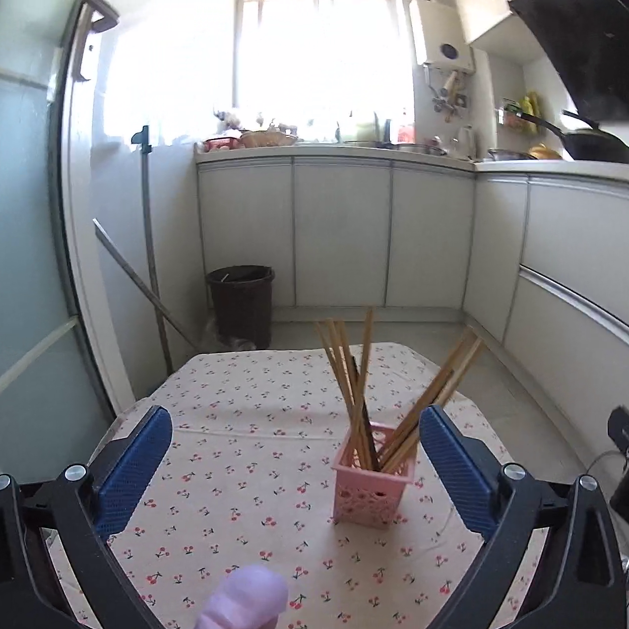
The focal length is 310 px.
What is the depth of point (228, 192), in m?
1.158
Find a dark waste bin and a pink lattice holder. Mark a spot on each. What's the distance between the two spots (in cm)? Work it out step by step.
Dark waste bin: at (240, 289), depth: about 103.0 cm
Pink lattice holder: at (367, 495), depth: about 26.5 cm
Offset across the image: about 38.8 cm
Depth offset = 103.0 - 26.5 = 76.5 cm
Total distance = sqrt(offset across the image^2 + depth offset^2) = sqrt(38.8^2 + 76.5^2) = 85.8 cm
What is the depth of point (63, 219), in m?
0.325
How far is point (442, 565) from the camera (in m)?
0.221
